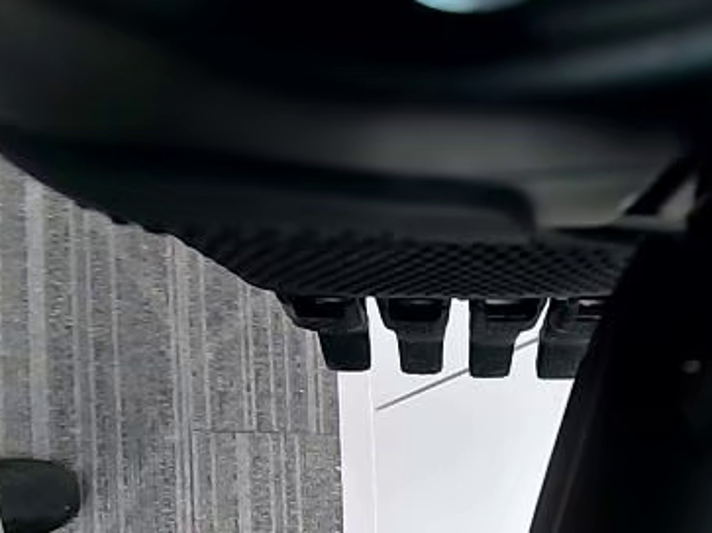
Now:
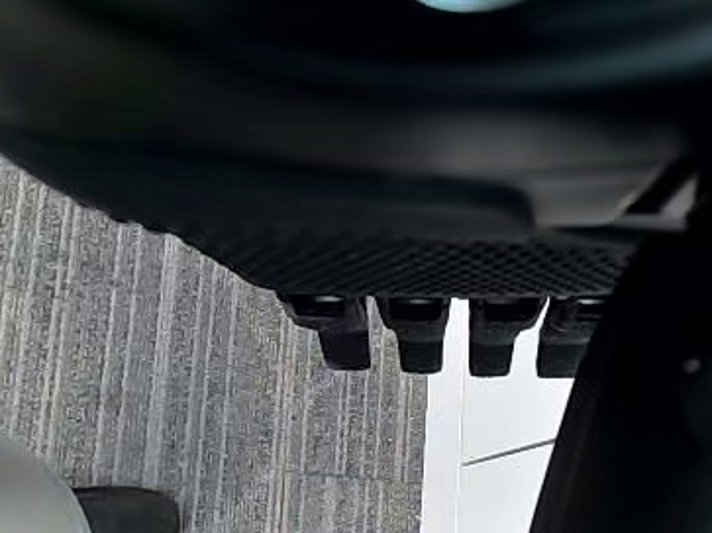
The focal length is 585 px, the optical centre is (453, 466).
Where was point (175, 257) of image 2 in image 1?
[39, 206]
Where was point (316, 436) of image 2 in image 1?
[221, 391]
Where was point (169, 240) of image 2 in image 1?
[31, 187]
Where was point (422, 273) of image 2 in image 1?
on the gripper
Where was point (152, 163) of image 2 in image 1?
on the gripper
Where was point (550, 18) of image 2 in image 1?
on the gripper
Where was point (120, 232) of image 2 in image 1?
out of view
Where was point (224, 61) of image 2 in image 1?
on the gripper
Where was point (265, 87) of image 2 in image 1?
on the gripper
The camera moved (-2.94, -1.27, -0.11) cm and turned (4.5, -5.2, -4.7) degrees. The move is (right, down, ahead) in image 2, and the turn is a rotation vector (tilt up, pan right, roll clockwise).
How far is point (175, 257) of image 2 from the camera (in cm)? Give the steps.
In image 1: (39, 206)
Lens distortion: small
Without the rotation = (39, 206) rotated by (-4.5, 5.2, 4.7) degrees = (144, 244)
Parallax in x = 144 − 175 = -31 px
Pixels from centre = 144 − 453 = -309 px
Depth = (focal length × move right − pixels from centre × move ahead) / parallax = (585 × (-2.94) − (-309) × (-0.11)) / (-31) = (-1719.9 − 33.99) / (-31) = -1753.89 / (-31) = 56.6 cm
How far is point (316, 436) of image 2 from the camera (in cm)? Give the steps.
In image 1: (221, 391)
Lens distortion: small
Without the rotation = (221, 391) rotated by (-4.5, 5.2, 4.7) degrees = (287, 423)
Parallax in x = 287 − 316 = -29 px
Pixels from centre = 287 − 453 = -166 px
Depth = (focal length × move right − pixels from centre × move ahead) / parallax = (585 × (-2.94) − (-166) × (-0.11)) / (-29) = (-1719.9 − 18.26) / (-29) = -1738.16 / (-29) = 59.9 cm
